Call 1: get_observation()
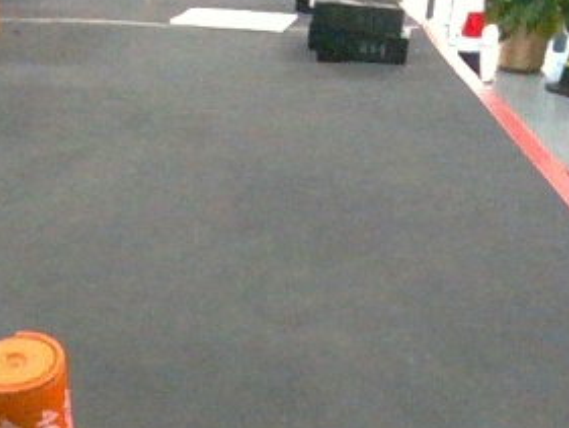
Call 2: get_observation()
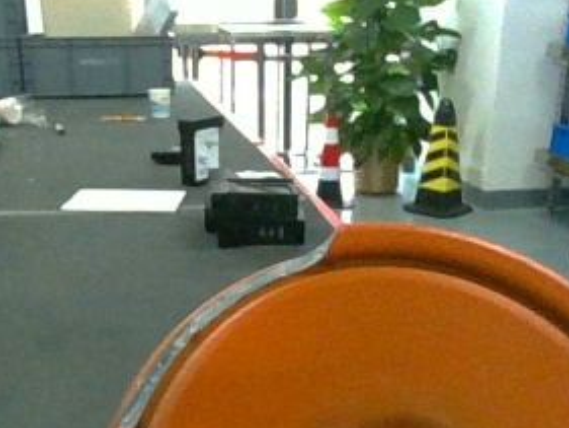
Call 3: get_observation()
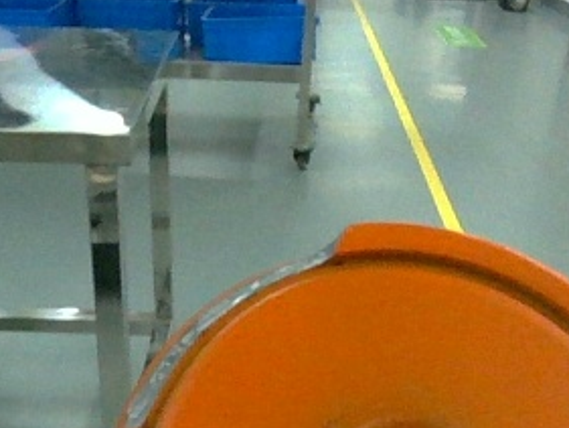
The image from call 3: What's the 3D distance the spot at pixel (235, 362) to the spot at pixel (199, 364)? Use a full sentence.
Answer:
The segment joining the spot at pixel (235, 362) and the spot at pixel (199, 364) has a length of 0.3 cm.
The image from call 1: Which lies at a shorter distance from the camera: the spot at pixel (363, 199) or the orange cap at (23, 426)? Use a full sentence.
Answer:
The nearer to the camera, of the spot at pixel (363, 199) and the orange cap at (23, 426), is the orange cap at (23, 426).
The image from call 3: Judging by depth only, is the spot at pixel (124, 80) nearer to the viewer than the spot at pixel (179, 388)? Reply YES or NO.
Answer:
NO.
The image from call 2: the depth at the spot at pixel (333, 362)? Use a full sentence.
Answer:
The spot at pixel (333, 362) is at a depth of 6.7 cm.
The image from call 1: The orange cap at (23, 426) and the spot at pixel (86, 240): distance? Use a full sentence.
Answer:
A string stretched from the orange cap at (23, 426) to the spot at pixel (86, 240) would measure 33.6 cm.
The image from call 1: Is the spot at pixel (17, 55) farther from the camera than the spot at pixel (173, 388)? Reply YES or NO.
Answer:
YES.
